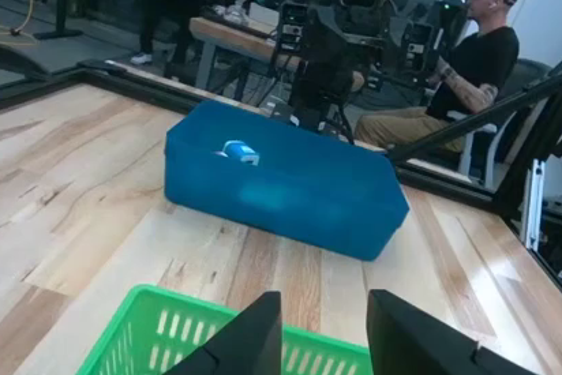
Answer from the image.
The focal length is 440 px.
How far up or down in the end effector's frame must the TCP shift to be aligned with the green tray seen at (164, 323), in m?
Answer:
The up/down offset of the green tray seen at (164, 323) from the tool axis, in the end effector's frame, is 0.082 metres down.
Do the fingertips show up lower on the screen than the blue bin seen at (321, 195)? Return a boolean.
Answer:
True.
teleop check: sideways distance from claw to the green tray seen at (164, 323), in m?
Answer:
0.083 metres left, roughly.
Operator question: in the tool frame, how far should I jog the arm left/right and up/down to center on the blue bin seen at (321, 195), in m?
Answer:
Aligning the claw with the blue bin seen at (321, 195) in the gripper's frame takes 0.020 metres right and 0.061 metres down.
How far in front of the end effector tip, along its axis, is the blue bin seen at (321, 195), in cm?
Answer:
The blue bin seen at (321, 195) is 33.6 centimetres ahead.
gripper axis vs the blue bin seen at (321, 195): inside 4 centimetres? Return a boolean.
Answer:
False
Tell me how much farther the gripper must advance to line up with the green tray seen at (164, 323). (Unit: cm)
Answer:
Something like 12.6 centimetres.
